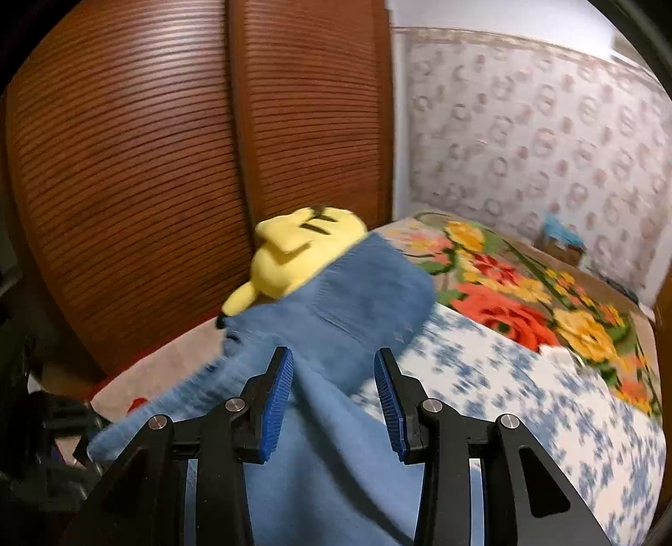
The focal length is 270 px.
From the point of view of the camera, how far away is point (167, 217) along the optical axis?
0.62 metres

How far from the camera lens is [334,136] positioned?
2.973ft

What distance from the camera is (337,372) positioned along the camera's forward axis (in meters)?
0.25

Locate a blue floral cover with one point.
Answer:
(551, 425)

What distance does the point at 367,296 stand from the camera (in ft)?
1.08

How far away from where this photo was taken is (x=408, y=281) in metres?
0.34

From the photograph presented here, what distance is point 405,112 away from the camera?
1.82 metres

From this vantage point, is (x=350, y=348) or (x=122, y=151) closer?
(x=350, y=348)

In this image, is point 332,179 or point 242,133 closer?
point 242,133

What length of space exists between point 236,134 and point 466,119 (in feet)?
5.35

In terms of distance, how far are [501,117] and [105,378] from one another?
242.5 cm

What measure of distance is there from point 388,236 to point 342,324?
857mm

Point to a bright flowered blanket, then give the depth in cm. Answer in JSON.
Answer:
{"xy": [529, 296], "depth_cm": 80.0}

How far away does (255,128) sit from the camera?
67.9 cm

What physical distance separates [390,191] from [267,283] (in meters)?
0.87

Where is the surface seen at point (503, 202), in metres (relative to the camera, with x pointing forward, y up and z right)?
(1.610, 0.517, 1.180)

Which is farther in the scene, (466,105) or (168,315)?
(466,105)

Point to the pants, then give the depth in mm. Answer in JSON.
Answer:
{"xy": [366, 296], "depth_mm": 331}

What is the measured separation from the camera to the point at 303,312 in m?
0.32

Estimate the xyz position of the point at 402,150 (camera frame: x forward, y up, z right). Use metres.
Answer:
(1.991, 0.993, 0.539)
